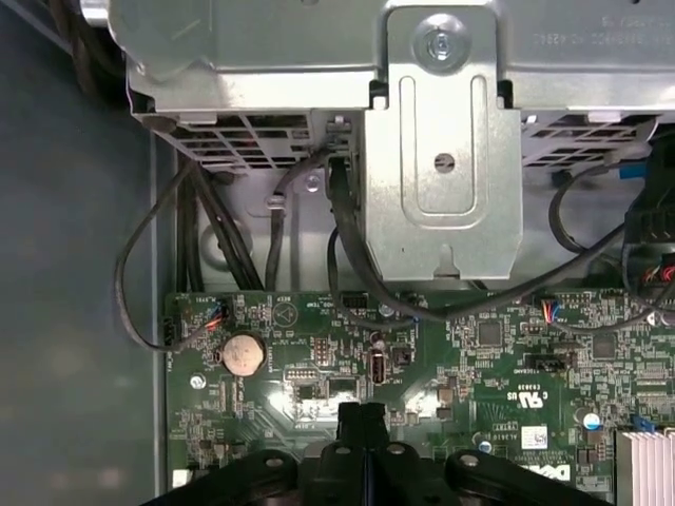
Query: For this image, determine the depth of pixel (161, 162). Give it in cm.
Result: I'd say 20.6 centimetres.
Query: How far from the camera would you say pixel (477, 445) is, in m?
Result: 0.208 metres.
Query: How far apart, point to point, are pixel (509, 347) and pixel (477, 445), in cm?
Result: I'd say 5.2 centimetres.
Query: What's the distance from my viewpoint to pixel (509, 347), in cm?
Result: It's 20.9 centimetres away.
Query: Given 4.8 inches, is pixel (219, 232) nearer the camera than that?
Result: No
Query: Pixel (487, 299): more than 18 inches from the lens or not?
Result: No
